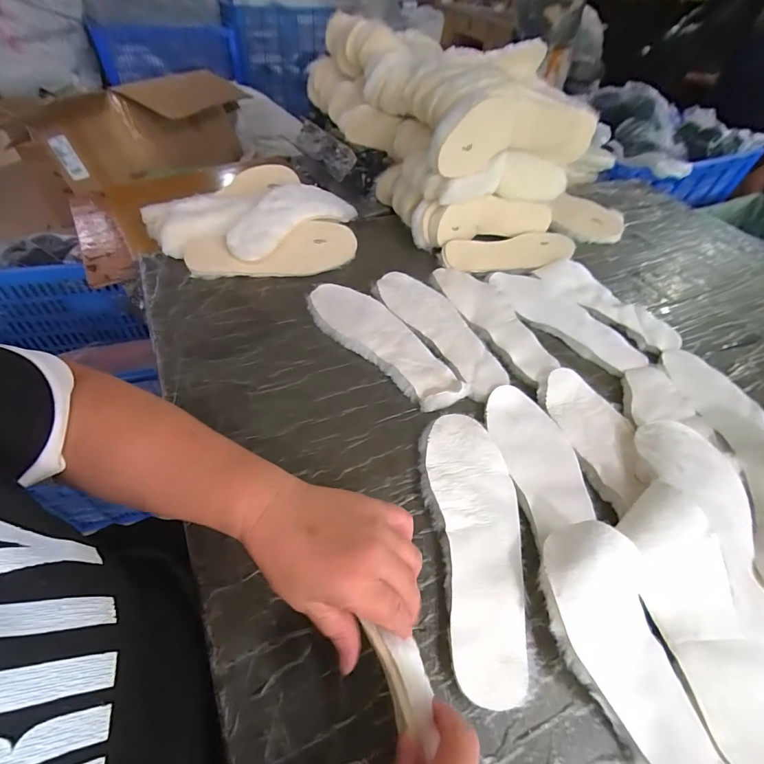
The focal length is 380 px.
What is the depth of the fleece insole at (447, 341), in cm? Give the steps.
Opposite edges: (388, 273), (494, 389)
True size ≈ 23.6 cm
Apparent size = √((494 − 388)² + (389 − 273)²) = 157 px
Depth = focal length × true size ÷ apparent size = 380 × 23.6 ÷ 157 = 57.1 cm
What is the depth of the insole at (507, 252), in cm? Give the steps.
Opposite edges: (442, 261), (575, 246)
True size ≈ 25.0 cm
Apparent size = √((575 − 442)² + (261 − 246)²) = 134 px
Depth = focal length × true size ÷ apparent size = 380 × 25.0 ÷ 134 = 70.9 cm
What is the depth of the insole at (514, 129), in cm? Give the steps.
Opposite edges: (433, 138), (597, 121)
True size ≈ 26.4 cm
Apparent size = √((597 − 433)² + (138 − 121)²) = 165 px
Depth = focal length × true size ÷ apparent size = 380 × 26.4 ÷ 165 = 60.8 cm
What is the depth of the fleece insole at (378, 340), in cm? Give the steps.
Opposite edges: (316, 287), (458, 401)
True size ≈ 25.8 cm
Apparent size = √((458 − 316)² + (401 − 287)²) = 182 px
Depth = focal length × true size ÷ apparent size = 380 × 25.8 ÷ 182 = 53.9 cm
